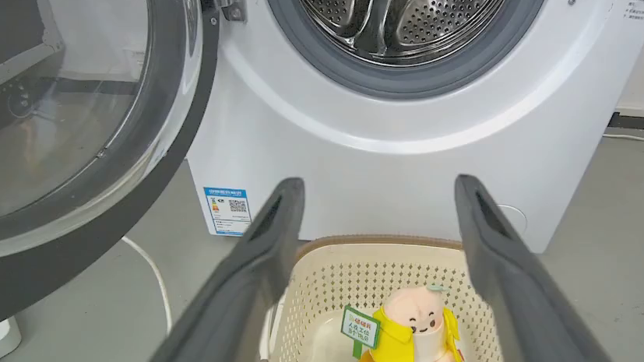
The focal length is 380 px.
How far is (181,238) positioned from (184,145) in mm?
349

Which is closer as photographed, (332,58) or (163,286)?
(332,58)

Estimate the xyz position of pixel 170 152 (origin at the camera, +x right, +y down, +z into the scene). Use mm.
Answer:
(-161, -31, 439)

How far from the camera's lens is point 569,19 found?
0.404 m

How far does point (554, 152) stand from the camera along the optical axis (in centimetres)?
50.0

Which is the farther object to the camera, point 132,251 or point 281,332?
point 132,251

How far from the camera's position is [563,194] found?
0.545 metres

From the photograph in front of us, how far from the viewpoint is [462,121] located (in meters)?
0.512

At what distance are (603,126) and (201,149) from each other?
575mm

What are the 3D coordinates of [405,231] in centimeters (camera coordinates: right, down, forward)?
(14.1, 8.8, 64.2)

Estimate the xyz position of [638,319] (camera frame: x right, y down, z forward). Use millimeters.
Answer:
(524, 236, 553)

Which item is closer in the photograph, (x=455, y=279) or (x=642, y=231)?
(x=455, y=279)

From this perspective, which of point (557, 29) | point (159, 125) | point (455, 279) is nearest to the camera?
point (159, 125)

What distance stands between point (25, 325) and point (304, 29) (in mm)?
607

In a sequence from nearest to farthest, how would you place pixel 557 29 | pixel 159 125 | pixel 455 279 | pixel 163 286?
pixel 159 125 < pixel 557 29 < pixel 455 279 < pixel 163 286

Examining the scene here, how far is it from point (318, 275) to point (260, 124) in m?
0.228

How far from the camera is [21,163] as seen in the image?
339mm

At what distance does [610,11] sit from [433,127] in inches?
10.13

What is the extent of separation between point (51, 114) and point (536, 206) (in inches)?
24.26

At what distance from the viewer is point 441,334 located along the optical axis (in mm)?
445

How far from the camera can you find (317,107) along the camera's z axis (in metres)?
0.539

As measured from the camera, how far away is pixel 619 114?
958 millimetres

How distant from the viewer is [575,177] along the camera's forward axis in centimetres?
52.0
